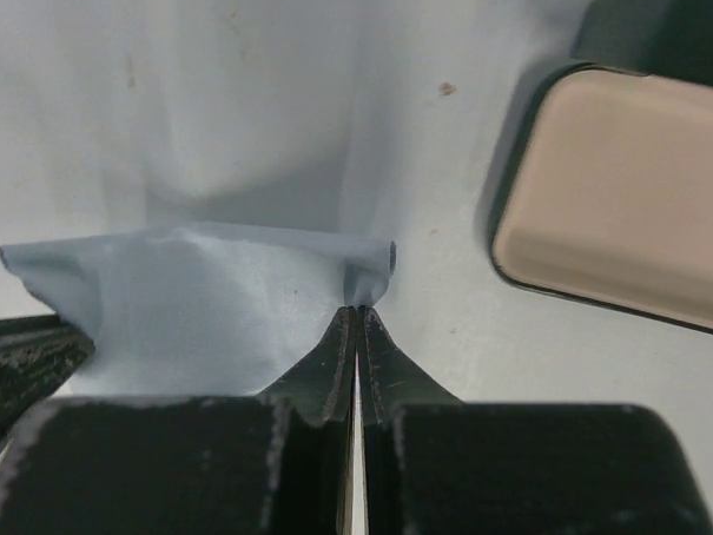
Query: How far into the scene is the cloth at (191, 299), counting from the camera (cm)? Reply in plain English.
Result: Roughly 16cm.
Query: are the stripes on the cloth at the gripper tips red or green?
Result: Neither, the cloth is plain with no stripes.
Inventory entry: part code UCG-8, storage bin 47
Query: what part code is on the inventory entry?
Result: The part code is UCG-8.
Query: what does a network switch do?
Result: It connects devices on a local network and forwards data to the right one.
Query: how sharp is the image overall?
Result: Somewhat soft and blurry
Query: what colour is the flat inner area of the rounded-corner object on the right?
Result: It's a pinkish beige.
Query: What's the z-distance of pixel (700, 127) from the camera (cm)? Reply in plain English.
Result: It's about 14cm away.
Query: 20cm — is pixel (612, 116) closer than that to the camera?
Result: Yes
